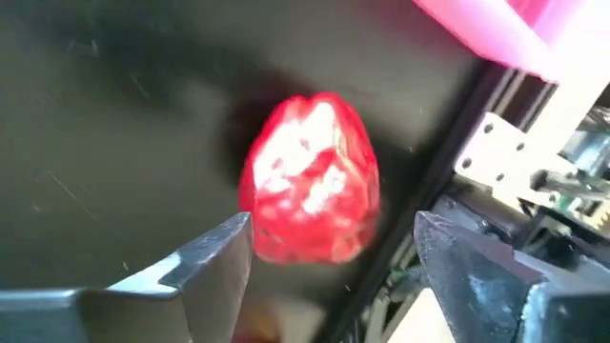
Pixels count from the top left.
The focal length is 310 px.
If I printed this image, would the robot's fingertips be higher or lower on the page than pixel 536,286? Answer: higher
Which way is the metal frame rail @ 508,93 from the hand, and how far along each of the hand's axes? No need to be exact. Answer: right: 5 inches, up: 1 inch, forward: 6 inches
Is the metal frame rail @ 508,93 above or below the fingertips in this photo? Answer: above
